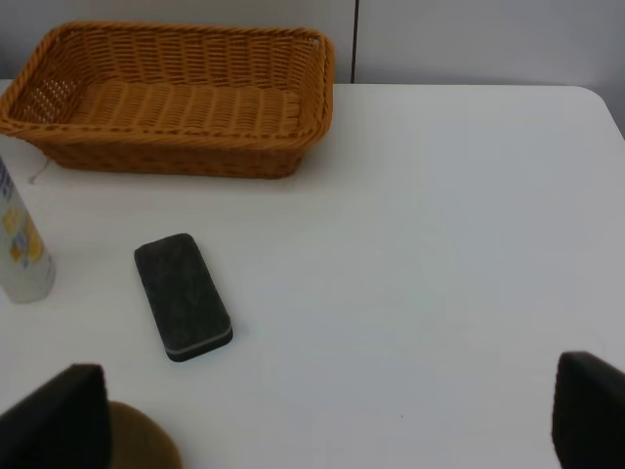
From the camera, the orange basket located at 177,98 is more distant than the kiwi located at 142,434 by 29 centimetres.
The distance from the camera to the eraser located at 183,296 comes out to 45 centimetres.
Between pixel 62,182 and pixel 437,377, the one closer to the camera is pixel 437,377.
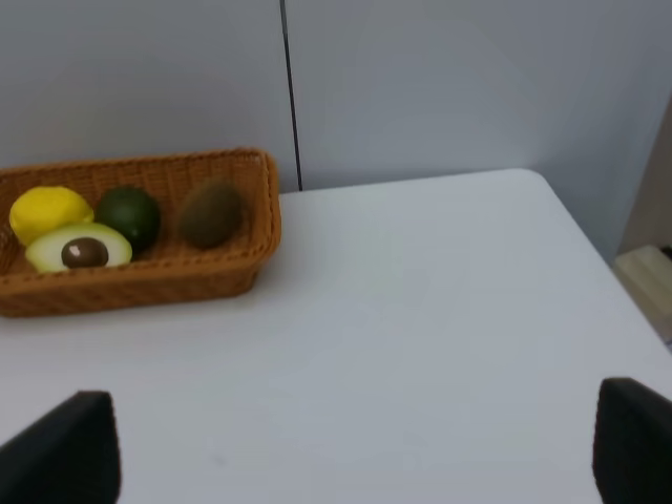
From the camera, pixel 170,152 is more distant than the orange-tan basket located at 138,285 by 15 centimetres.
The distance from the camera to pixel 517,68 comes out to 68 centimetres.
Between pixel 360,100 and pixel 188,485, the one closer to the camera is pixel 188,485.
